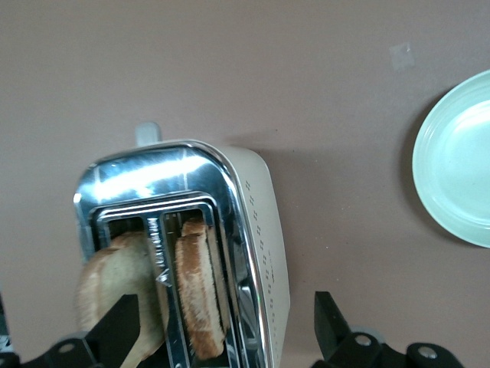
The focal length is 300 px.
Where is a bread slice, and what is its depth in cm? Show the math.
Location: (193, 261)
Opposite edges: (178, 293), (214, 286)
Size in the image = sqrt((214 - 178)^2 + (293 - 286)^2) = 37 px
Physical size: about 2.6 cm
Distance from the camera = focal length * physical size / size in the image = 300 * 2.6 / 37 = 21.1 cm
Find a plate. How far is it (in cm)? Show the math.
Location: (452, 149)
Opposite edges: (451, 90), (451, 232)
Size in the image = 232 - 90 = 142 px
Physical size: about 16.1 cm
Distance from the camera = focal length * physical size / size in the image = 300 * 16.1 / 142 = 34.0 cm
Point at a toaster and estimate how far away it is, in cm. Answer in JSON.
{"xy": [154, 187], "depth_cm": 23.4}
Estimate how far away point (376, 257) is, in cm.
37.9
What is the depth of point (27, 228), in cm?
49.3
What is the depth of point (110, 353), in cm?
11.8
